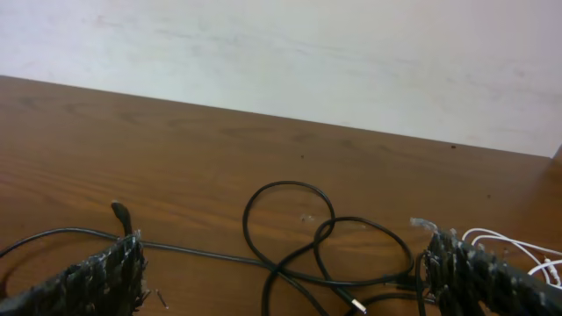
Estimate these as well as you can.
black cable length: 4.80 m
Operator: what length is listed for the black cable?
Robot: the black cable's length is listed as 4.80 m.
Operator: How far into the scene is the spot at pixel 513,129, counting from the camera, in millimeters?
Robot: 588 millimetres
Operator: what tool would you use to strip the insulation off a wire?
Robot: wire strippers
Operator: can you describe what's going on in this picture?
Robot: a black cable lies loosely looped across a brown wood-grain surface, with a pale wall behind it. some thin white cord is bunched at the right, and two dark, rough-textured gripper fingers poke in from the bottom corners.
Operator: distance from camera to the spot at pixel 141,125, in millimeters?
Robot: 508 millimetres
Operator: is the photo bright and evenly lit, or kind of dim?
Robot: it's a bit dim overall, with soft light and no harsh shadows on the surface.
Operator: How far is the spot at pixel 57,44 from where the picture was taken, in millimeters?
Robot: 576 millimetres
Operator: When you look at this picture and think about how far things are from the camera, which would you say is nearer, the pale wall at pixel 352,53 or the spot at pixel 64,147?
Robot: the spot at pixel 64,147
